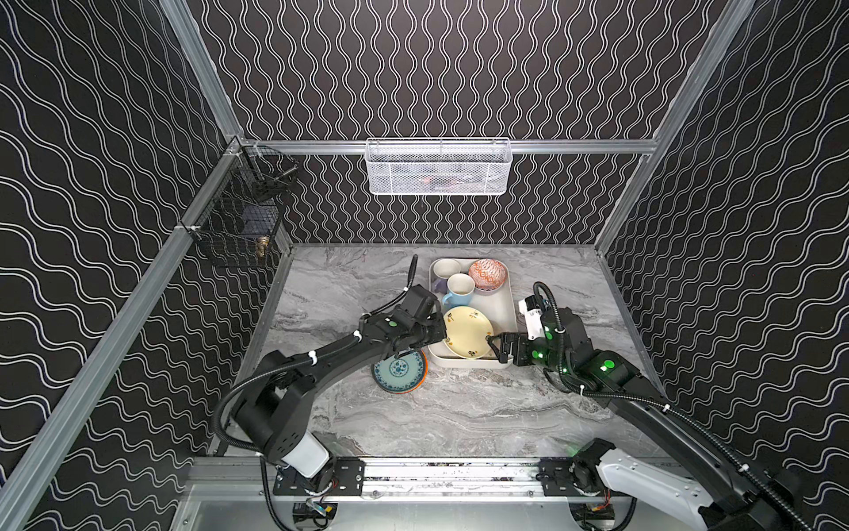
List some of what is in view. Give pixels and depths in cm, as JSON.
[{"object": "black wire basket", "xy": [238, 221], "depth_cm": 94.8}]
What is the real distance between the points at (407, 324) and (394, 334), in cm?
6.4
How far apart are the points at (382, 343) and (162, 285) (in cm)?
44.7
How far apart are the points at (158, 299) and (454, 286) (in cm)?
71.3
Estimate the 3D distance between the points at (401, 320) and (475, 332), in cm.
31.2
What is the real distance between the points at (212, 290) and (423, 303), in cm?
57.3
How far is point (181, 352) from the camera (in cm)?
74.5
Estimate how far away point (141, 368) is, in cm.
63.8
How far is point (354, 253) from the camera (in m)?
1.20
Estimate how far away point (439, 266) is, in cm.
105.3
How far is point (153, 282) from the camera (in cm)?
62.0
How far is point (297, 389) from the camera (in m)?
0.44
